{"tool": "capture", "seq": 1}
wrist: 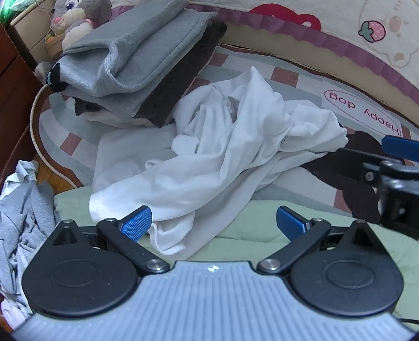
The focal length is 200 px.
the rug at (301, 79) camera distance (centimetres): 48
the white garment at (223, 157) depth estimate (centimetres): 29
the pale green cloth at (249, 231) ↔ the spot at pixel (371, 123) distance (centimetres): 45
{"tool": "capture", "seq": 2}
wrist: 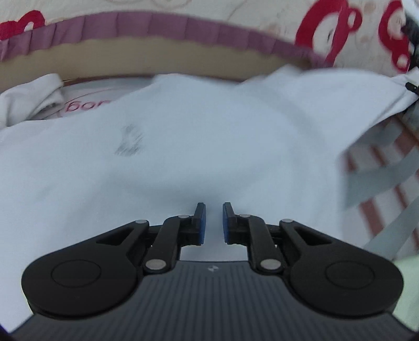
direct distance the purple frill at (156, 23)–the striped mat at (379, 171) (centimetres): 60
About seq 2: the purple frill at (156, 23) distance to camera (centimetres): 26
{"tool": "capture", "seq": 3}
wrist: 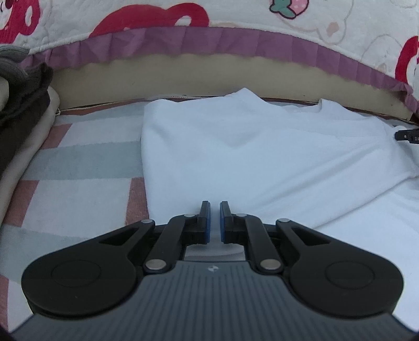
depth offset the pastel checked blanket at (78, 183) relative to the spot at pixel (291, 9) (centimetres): -4
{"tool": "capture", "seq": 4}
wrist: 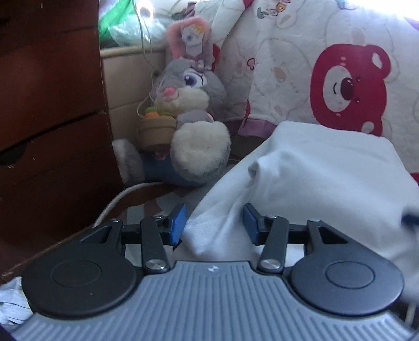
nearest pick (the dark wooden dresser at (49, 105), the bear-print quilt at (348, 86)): dark wooden dresser
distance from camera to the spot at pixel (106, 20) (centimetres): 33
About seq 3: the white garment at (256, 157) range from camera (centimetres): 21
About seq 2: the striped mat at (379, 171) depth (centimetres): 37
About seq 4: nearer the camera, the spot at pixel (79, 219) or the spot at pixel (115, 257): spot at pixel (115, 257)
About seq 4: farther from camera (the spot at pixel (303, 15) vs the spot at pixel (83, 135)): spot at pixel (303, 15)
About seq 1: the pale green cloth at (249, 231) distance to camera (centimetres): 31
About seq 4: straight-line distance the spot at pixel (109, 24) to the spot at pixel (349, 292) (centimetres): 58
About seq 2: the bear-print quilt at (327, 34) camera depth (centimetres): 29
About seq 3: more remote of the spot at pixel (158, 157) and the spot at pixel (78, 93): spot at pixel (78, 93)
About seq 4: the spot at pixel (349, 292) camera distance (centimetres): 4
